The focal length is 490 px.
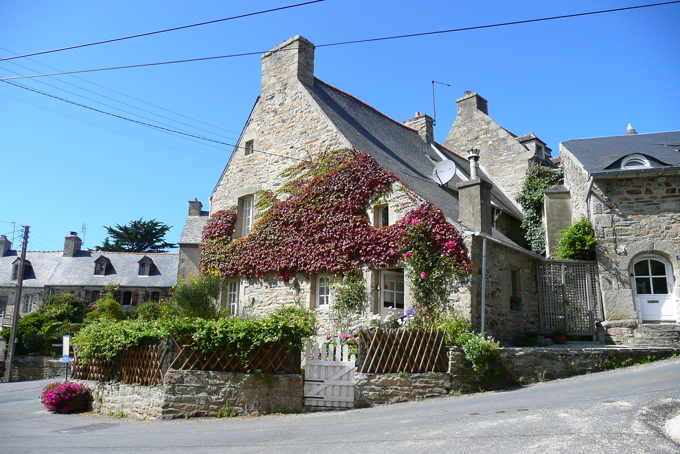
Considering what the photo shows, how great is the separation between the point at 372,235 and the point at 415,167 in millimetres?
3870

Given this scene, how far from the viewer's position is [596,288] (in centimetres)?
1246

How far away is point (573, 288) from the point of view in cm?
1270

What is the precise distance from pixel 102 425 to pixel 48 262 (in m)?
33.3

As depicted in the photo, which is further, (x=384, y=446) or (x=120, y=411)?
(x=120, y=411)

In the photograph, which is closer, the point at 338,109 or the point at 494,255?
the point at 494,255

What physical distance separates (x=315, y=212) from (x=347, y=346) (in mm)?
4907

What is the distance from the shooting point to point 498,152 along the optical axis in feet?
67.7

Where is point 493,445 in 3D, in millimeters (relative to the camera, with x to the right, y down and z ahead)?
(1552, 2207, 4980)

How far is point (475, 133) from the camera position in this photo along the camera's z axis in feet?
71.7

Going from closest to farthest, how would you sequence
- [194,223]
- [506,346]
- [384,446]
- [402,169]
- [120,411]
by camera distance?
[384,446] < [120,411] < [506,346] < [402,169] < [194,223]

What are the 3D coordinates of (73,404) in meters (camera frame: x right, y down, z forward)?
(-5.47, 3.64, 10.11)

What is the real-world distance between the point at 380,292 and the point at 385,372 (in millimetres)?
3164

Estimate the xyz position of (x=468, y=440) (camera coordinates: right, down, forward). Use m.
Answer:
(1.38, 2.29, 5.30)

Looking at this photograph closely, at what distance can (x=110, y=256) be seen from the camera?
119 feet

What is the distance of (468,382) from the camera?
9031mm

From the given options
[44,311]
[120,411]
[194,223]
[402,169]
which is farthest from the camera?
[44,311]

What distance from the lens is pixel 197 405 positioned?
845 cm

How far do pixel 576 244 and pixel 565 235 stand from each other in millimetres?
412

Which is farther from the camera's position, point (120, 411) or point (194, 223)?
point (194, 223)

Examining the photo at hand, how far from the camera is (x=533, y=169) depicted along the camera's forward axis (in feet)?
61.1

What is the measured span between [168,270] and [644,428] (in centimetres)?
3423

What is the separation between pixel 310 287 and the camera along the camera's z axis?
12820 mm
